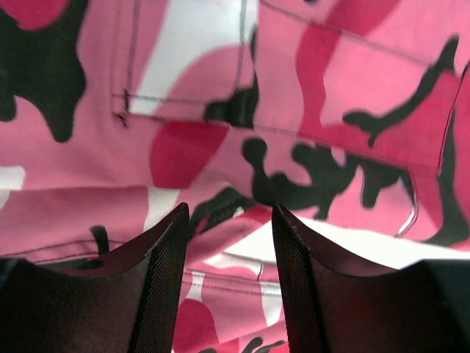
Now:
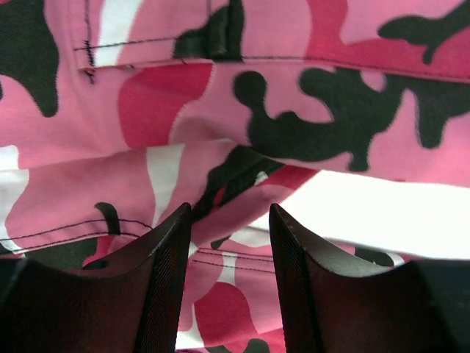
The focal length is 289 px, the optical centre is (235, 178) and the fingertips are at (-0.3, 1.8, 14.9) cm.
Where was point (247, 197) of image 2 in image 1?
[225, 227]
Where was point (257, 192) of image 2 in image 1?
[233, 223]
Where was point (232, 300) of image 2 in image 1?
[199, 315]
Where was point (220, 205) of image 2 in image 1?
[202, 232]
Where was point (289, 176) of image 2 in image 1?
[262, 213]
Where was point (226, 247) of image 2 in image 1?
[196, 267]
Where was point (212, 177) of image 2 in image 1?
[198, 208]
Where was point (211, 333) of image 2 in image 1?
[180, 344]
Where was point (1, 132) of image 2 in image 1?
[7, 152]
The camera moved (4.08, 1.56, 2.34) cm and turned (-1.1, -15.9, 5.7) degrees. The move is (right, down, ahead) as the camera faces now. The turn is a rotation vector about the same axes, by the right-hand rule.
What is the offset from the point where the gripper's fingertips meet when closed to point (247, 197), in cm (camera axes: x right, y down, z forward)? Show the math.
Match in image 1: (225, 227)
Lens distortion: small
Without the rotation = (225, 227) rotated by (1.1, 15.9, -5.7) degrees = (311, 219)
Parallax in x = 311 - 247 = 64 px
Pixels from centre = 311 - 235 = 76 px
Depth = (focal length × move right - pixels from centre × move ahead) / parallax = (289 × 4.08 - 76 × 2.34) / 64 = (1179.12 - 177.84) / 64 = 1001.28 / 64 = 15.6 cm
Right of the camera = (x - centre x) × depth / focal length = (247 - 235) × 15.6 / 289 = 0.6 cm
Down from the camera = (y - centre y) × depth / focal length = (197 - 178) × 15.6 / 289 = 1.0 cm
From the fingertips = (right, down, depth) - fingertips = (0.6, 1.0, 15.6) - (-0.3, 1.8, 14.9) = (0.9, -0.8, 0.7) cm
Would the fingertips close on that exact spot? maybe
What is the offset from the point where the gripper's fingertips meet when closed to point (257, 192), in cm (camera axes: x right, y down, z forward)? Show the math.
Match in image 1: (233, 223)
Lens distortion: small
Without the rotation = (233, 223) rotated by (1.1, 15.9, -5.7) degrees = (319, 215)
Parallax in x = 319 - 257 = 62 px
Pixels from centre = 319 - 235 = 84 px
Depth = (focal length × move right - pixels from centre × move ahead) / parallax = (289 × 4.08 - 84 × 2.34) / 62 = (1179.12 - 196.56) / 62 = 982.56 / 62 = 15.8 cm
Right of the camera = (x - centre x) × depth / focal length = (257 - 235) × 15.8 / 289 = 1.2 cm
Down from the camera = (y - centre y) × depth / focal length = (192 - 178) × 15.8 / 289 = 0.8 cm
From the fingertips = (right, down, depth) - fingertips = (1.2, 0.8, 15.8) - (-0.3, 1.8, 14.9) = (1.5, -1.0, 0.9) cm
Would the fingertips close on that exact spot? maybe
